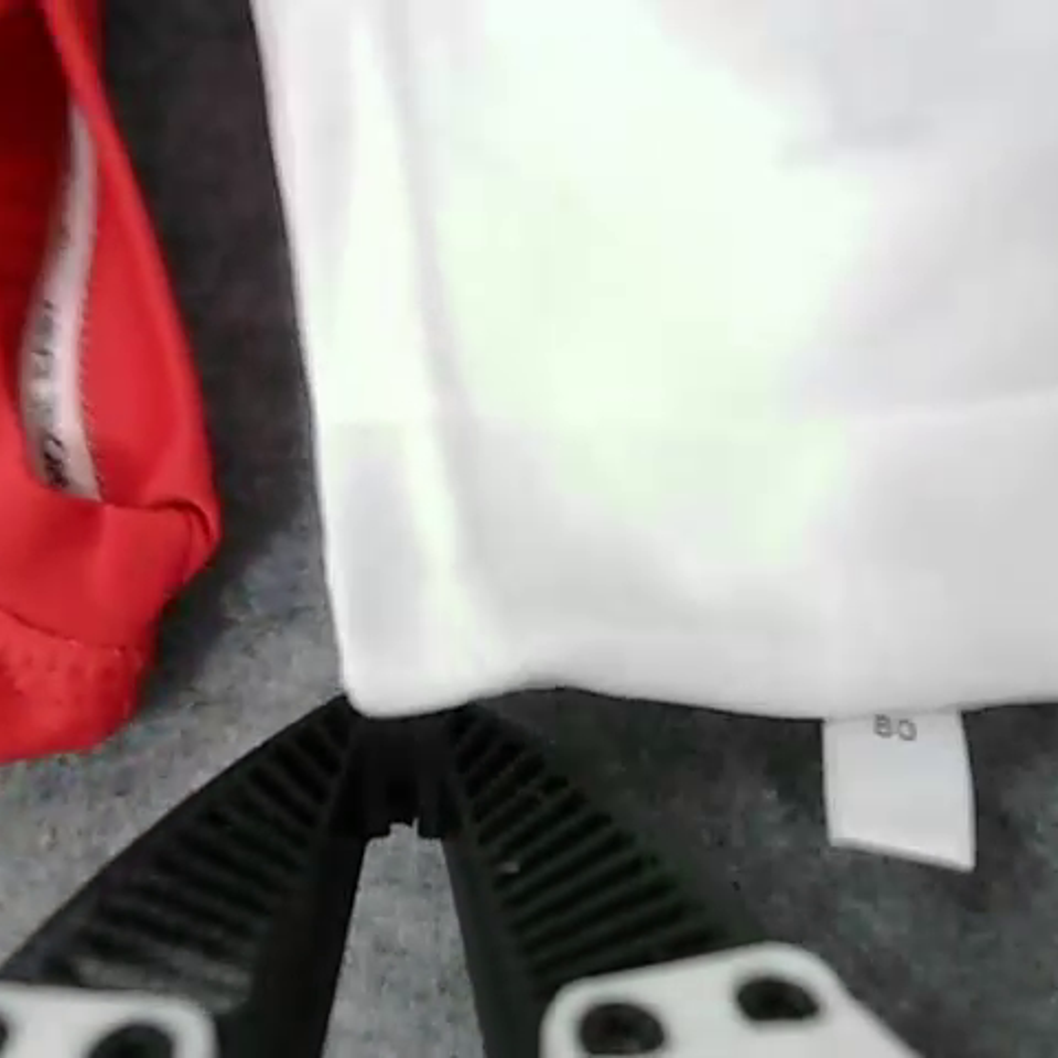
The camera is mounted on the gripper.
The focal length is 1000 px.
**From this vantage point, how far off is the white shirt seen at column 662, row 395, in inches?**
Maybe 5in.

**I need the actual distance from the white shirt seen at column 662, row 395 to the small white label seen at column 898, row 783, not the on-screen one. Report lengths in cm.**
About 6cm apart.

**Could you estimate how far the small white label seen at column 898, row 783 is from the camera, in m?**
I'd estimate 0.12m.

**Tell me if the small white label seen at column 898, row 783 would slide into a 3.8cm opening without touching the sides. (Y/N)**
Y

